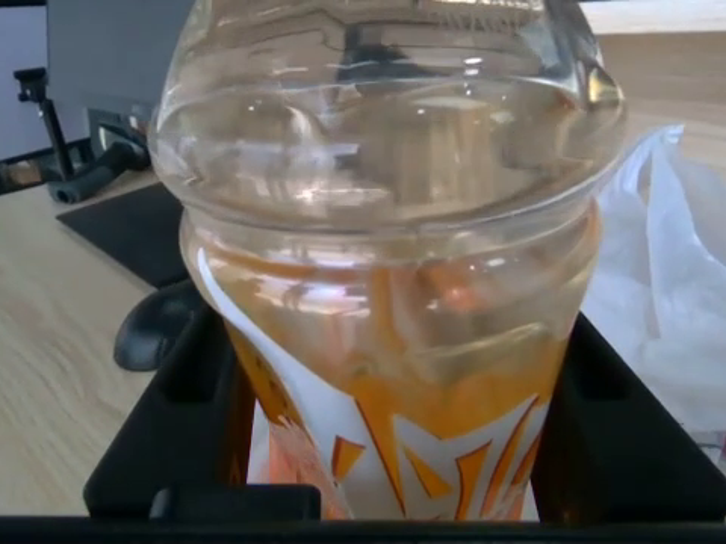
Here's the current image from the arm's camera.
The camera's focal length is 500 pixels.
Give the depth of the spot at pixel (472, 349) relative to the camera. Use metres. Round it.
Somewhere near 0.07 meters.
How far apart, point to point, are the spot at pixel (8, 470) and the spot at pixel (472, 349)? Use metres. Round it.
It comes to 0.25 meters.
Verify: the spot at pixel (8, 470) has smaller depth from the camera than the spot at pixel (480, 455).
no
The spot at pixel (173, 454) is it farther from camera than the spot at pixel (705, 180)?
no
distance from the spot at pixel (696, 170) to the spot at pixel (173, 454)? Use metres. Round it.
It comes to 0.27 meters.
